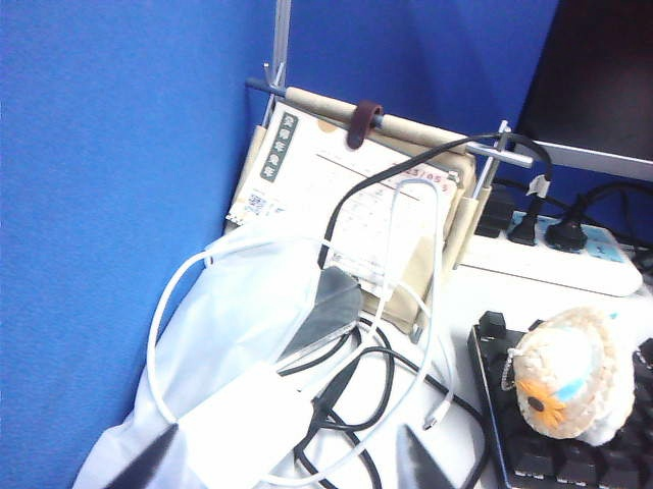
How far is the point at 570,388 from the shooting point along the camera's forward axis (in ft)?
0.798

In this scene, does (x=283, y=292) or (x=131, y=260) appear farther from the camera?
(x=283, y=292)

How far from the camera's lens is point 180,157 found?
29.5cm

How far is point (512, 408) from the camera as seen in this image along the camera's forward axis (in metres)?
0.289

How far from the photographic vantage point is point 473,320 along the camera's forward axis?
40.9 centimetres

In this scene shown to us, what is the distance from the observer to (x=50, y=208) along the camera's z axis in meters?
0.176

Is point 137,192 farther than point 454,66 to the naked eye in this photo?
No

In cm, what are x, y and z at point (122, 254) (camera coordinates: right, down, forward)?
(-10.9, 0.4, 23.8)

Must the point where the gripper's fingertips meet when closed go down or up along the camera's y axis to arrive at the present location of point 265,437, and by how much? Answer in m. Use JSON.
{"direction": "down", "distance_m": 0.058}

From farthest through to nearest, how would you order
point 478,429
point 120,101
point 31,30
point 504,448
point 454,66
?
point 454,66
point 478,429
point 504,448
point 120,101
point 31,30

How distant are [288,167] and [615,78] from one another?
26.5 cm

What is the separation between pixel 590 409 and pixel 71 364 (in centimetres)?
25.2

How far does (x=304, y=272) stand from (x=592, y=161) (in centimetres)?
25.5

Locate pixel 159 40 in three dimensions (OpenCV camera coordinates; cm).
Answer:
(-9.1, -10.7, 24.3)

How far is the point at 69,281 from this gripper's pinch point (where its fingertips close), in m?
0.145

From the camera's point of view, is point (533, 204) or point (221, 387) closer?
point (221, 387)

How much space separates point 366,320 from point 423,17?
1.059 feet

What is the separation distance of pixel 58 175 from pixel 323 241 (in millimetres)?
214

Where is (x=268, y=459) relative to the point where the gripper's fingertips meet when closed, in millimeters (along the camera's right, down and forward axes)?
(-24, 69, 138)

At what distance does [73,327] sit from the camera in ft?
0.669

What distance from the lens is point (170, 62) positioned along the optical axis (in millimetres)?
259

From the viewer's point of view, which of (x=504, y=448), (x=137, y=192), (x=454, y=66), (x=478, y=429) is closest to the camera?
(x=137, y=192)

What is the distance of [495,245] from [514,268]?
0.032 m

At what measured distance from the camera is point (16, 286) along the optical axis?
6.42 inches

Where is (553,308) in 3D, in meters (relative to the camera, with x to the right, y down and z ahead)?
(0.206, 0.059, 0.440)

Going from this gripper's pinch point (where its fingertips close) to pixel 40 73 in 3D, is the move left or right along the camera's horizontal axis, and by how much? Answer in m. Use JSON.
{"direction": "left", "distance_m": 0.092}

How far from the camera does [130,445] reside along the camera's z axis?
0.775ft
